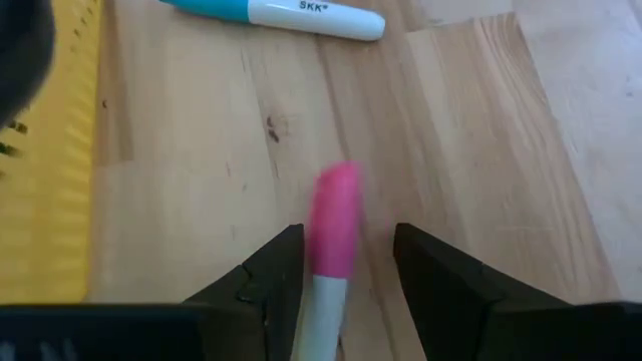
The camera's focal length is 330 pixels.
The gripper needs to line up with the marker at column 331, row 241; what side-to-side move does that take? It comes to 0.7 centimetres to the left.
